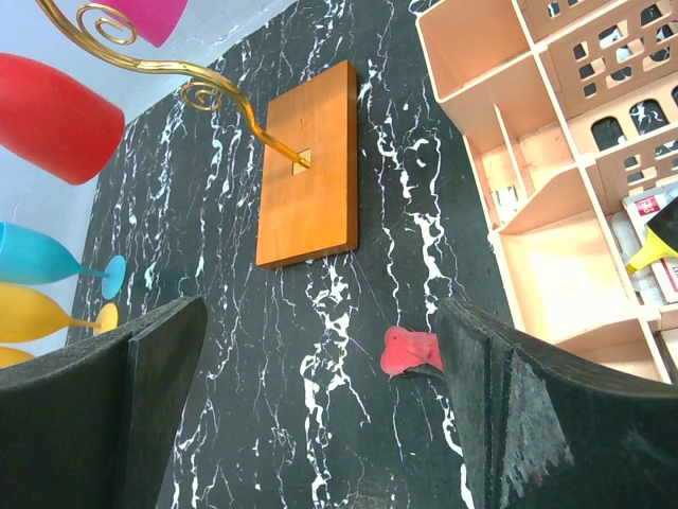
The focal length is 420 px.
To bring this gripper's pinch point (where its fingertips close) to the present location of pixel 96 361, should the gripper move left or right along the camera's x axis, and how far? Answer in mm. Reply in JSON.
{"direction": "left", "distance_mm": 41}

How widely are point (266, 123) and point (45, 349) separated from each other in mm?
584

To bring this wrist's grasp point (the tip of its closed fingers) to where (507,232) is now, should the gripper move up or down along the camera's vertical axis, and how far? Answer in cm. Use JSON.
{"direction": "up", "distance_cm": 3.4}

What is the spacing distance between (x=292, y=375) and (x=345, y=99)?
283 mm

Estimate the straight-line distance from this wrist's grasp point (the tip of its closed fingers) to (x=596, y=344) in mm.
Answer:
181

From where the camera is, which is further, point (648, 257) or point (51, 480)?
point (648, 257)

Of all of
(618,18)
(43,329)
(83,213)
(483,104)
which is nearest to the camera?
(618,18)

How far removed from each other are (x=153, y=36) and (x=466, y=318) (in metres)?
0.384

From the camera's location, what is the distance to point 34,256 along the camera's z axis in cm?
56.2

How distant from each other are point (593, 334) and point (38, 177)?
36.51 inches

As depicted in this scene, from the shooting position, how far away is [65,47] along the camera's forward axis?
0.692 meters

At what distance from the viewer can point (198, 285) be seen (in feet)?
1.748

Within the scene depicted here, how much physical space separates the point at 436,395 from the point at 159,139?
0.640 meters

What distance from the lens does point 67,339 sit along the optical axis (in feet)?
2.410

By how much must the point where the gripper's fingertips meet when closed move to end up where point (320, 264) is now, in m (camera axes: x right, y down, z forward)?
(-0.011, -0.011, 0.267)

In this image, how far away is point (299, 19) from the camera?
0.557 meters

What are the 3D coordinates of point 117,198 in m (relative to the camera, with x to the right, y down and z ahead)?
(-0.410, -0.110, 0.761)

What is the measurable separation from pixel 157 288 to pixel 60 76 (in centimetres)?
33.2

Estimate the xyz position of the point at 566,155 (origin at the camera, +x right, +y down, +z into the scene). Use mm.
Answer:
(158, -72, 288)

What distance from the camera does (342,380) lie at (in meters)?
0.365

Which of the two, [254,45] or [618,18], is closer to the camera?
[618,18]

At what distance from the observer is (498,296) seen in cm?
30.4

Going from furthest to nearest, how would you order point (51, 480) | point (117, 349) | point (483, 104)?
point (483, 104)
point (117, 349)
point (51, 480)

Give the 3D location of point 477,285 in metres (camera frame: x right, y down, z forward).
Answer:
(0.104, 0.021, 0.315)

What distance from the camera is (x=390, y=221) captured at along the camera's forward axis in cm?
37.9

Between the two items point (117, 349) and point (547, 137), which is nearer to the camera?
point (117, 349)

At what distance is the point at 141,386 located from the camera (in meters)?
0.098
